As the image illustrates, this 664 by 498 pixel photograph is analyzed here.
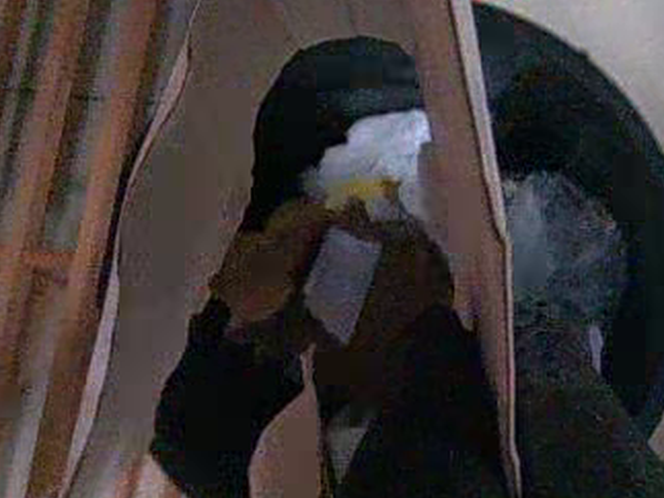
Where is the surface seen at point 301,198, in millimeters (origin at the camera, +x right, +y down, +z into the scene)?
(-18, -32, 543)

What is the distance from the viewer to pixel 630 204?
424 mm

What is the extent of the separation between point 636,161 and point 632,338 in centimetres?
9.0

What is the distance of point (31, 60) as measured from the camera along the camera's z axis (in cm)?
73.4

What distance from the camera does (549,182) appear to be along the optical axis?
492 mm

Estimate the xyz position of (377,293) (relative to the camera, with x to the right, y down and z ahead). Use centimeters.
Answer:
(2.7, 2.6, 48.6)

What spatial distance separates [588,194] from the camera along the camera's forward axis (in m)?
0.468

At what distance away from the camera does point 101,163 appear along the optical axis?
1.287 ft

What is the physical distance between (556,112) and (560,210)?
6.3 centimetres

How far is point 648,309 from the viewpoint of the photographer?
0.406 metres

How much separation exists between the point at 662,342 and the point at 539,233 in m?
0.125

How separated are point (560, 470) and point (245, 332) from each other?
0.487 meters

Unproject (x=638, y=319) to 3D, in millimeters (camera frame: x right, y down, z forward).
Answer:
(157, 36, 414)

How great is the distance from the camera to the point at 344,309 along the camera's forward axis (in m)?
0.489

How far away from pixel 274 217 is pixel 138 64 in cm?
15.5

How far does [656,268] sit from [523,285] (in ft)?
0.326

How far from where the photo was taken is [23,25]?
73.7cm

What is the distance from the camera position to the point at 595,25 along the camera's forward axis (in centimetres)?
66.9
